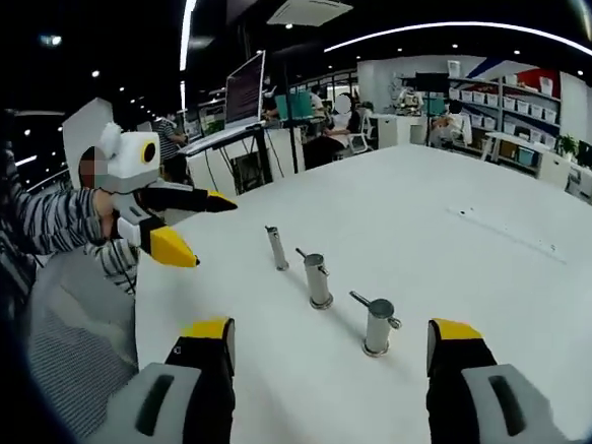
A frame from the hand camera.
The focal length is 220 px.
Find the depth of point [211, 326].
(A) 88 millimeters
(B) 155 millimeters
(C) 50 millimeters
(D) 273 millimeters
A
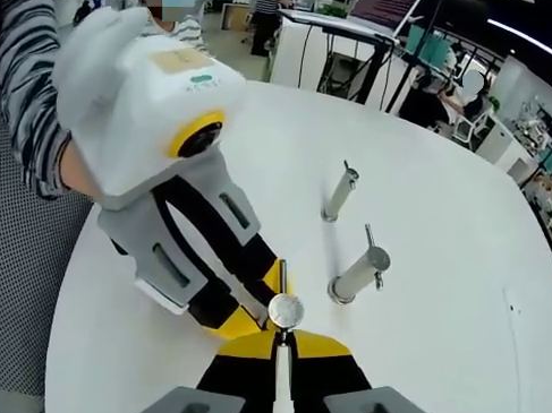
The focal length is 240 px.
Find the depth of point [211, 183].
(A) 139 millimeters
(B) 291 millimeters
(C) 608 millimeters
A
